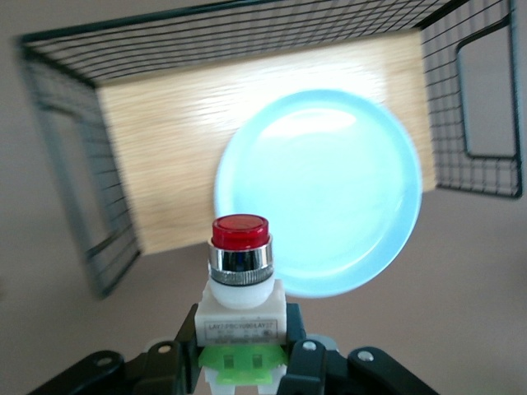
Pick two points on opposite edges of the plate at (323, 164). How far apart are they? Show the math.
Actual size ≈ 18.4 cm
Opposite edges: (258, 113), (391, 260)
Apparent size = √((391 - 258)² + (260 - 113)²) = 198 px
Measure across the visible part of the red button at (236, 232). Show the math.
Actual size ≈ 2.2 cm
Opposite edges: (212, 232), (268, 232)
Apparent size = 268 - 212 = 56 px
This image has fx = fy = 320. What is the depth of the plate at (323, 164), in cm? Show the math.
Depth = focal length × actual size / apparent size = 320 × 18.4 / 198 = 29.7 cm
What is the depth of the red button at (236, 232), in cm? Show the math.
Depth = focal length × actual size / apparent size = 320 × 2.2 / 56 = 12.6 cm
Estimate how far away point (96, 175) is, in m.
0.42
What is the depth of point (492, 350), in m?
0.55
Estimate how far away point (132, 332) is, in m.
0.46
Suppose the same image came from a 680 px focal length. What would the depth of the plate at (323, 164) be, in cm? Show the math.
Depth = focal length × actual size / apparent size = 680 × 18.4 / 198 = 63.2 cm
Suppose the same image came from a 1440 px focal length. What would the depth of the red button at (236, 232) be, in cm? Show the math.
Depth = focal length × actual size / apparent size = 1440 × 2.2 / 56 = 56.6 cm
